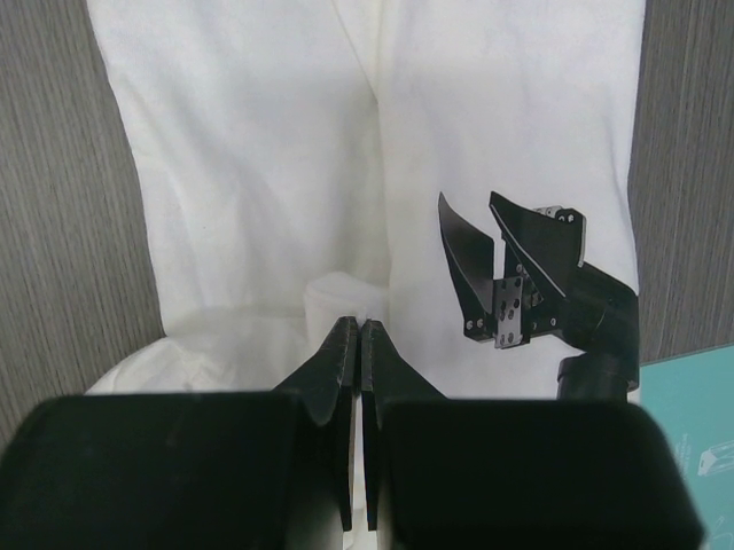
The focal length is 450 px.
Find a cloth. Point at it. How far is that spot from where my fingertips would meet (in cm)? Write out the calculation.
Where the fingertips would meet: pixel (360, 328), depth ≈ 14.9 cm
Cloth: pixel (299, 131), depth ≈ 17.5 cm
Forward = object depth − fingertip depth = 17.5 − 14.9 = 2.6 cm
Right of the fingertips ≈ -2.4 cm
Down from the fingertips ≈ -7.4 cm
Distance = √(forward² + right² + down²) = √(2.6² + (-2.4)² + (-7.4)²) = 8.2 cm
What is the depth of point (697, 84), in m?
0.222
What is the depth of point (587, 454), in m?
0.032
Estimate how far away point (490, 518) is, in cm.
2.9
